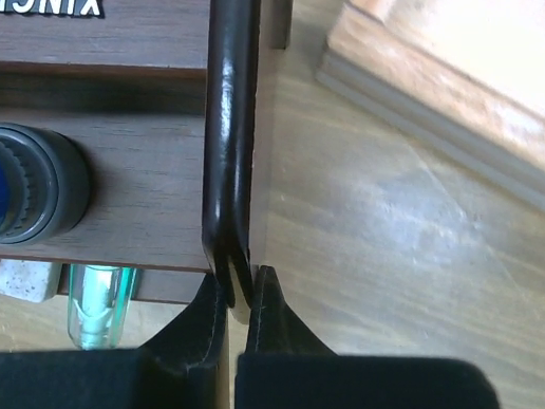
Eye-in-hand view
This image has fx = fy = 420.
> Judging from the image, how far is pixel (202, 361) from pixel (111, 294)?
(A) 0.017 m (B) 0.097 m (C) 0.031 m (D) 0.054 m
B
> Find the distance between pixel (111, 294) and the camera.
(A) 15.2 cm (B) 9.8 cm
A
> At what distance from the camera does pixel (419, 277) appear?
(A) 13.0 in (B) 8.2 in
B
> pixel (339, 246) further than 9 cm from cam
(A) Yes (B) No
A
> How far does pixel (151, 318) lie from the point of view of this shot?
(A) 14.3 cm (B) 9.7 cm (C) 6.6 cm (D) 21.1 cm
D
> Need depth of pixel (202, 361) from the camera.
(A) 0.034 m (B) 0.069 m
B
